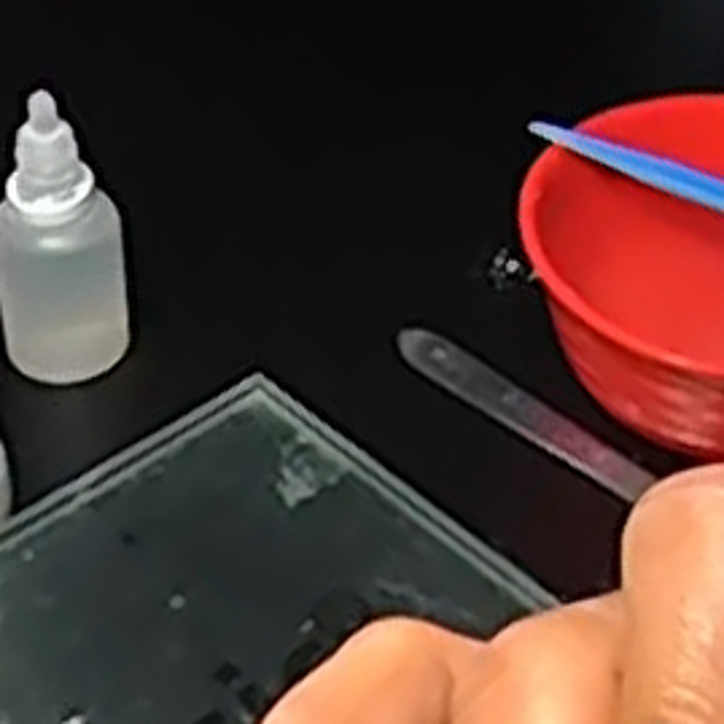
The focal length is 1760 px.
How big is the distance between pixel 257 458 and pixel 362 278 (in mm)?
349

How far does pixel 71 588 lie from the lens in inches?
15.53

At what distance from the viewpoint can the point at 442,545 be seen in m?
0.406

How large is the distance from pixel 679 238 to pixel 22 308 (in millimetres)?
166

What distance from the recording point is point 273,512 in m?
0.415

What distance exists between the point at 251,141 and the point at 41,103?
31.0 centimetres

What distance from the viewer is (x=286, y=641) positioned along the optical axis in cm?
38.9

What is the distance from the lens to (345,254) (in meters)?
0.763

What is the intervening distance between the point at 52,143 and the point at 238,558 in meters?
0.107

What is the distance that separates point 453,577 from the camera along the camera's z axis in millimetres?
401

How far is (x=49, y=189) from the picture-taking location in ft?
1.398

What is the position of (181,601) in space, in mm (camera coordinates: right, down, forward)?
(-38, 51, 394)

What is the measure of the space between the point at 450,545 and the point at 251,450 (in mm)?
55

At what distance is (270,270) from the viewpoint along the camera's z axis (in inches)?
30.09

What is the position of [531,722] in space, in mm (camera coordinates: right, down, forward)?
(17, 36, 182)

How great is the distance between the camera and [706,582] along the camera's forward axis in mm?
170

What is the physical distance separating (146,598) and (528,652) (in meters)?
0.216

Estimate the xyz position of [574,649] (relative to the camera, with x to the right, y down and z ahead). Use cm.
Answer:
(2.2, 3.0, 18.5)
